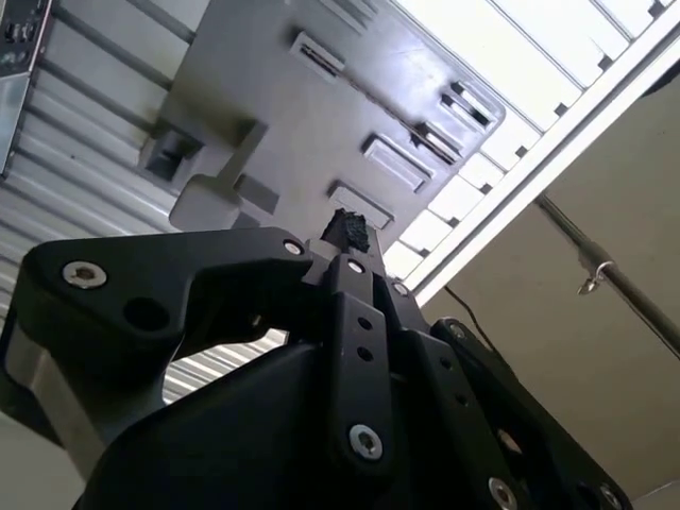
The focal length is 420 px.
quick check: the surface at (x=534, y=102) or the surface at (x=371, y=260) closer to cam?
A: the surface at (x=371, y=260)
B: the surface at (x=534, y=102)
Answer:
A
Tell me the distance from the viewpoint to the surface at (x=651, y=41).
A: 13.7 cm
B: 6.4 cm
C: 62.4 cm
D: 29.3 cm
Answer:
D
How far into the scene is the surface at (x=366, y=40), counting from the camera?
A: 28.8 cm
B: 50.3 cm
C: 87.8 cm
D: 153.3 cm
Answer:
A
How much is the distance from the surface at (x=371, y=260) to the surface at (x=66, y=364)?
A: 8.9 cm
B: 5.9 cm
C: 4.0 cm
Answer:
A
